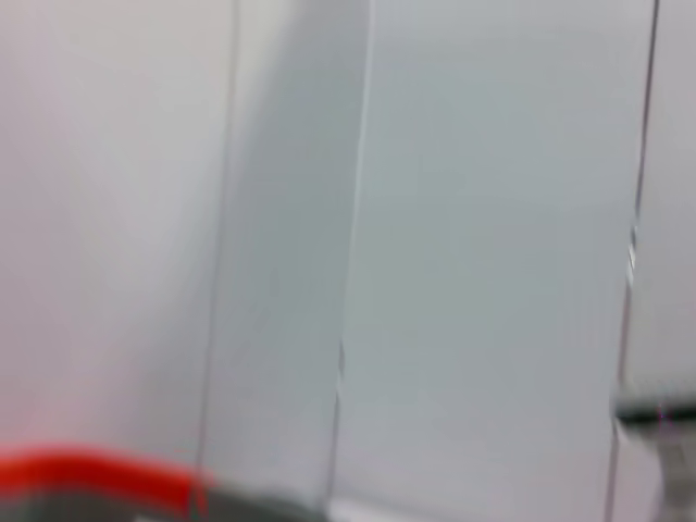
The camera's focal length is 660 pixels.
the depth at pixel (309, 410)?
I'd say 90 cm.
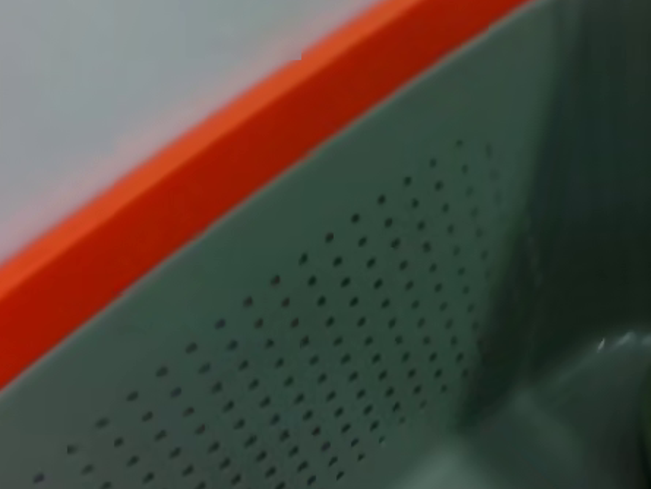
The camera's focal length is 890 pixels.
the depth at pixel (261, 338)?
I'd say 26 cm.
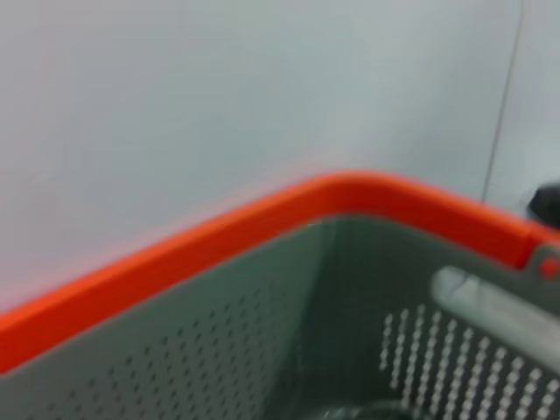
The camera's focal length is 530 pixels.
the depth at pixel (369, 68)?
I'd say 31 cm.
